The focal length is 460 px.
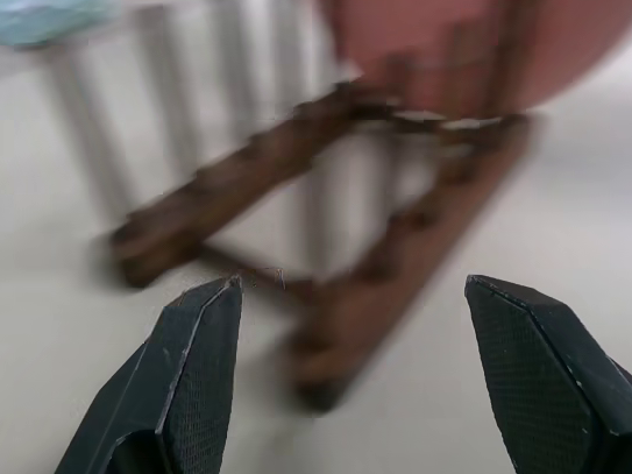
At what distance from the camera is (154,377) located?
65 mm

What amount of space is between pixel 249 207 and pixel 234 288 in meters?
0.135

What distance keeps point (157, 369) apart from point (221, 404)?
0.83 inches

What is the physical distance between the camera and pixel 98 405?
0.063 metres

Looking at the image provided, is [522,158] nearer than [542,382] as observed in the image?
No

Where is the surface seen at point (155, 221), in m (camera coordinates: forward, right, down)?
(0.198, -0.069, -0.006)

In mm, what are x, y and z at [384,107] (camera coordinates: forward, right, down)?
(285, 42, -78)

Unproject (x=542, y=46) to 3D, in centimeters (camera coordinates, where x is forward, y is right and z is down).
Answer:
(21.0, 10.2, -8.6)

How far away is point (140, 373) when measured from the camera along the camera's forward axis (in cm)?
6.6

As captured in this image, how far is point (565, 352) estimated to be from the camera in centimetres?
6.8

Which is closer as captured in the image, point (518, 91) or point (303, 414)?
point (303, 414)

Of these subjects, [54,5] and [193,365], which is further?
[54,5]

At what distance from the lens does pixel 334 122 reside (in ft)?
0.910

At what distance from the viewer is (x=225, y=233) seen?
0.217 m

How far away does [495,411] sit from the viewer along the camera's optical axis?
9.1cm

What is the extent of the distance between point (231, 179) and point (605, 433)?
0.190 metres

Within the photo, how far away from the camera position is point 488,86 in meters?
0.236

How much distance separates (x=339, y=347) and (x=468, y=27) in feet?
0.544

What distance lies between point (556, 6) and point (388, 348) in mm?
159

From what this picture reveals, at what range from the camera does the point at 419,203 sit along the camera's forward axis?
0.206m

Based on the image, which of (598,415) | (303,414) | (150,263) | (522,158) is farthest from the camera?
(522,158)

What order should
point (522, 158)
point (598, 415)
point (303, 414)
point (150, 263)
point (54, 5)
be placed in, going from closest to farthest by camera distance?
point (598, 415), point (303, 414), point (150, 263), point (522, 158), point (54, 5)

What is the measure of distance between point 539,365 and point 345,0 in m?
0.229
